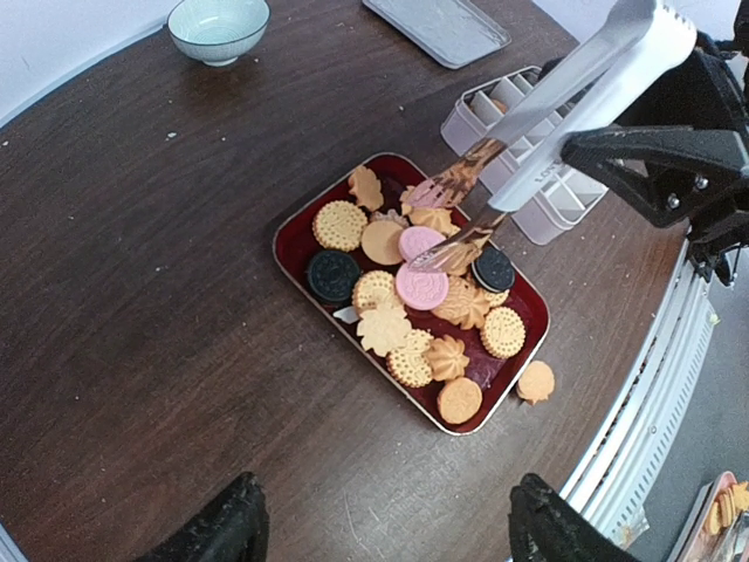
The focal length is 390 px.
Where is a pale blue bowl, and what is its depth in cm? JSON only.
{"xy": [214, 32], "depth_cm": 35.3}
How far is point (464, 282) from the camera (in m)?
0.34
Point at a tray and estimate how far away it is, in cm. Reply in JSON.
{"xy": [295, 245], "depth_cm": 33.2}
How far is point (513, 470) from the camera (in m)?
0.33
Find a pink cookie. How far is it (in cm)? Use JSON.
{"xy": [423, 292], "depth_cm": 32.6}
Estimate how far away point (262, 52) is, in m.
0.39
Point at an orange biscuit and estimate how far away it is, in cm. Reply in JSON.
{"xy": [459, 401], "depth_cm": 32.1}
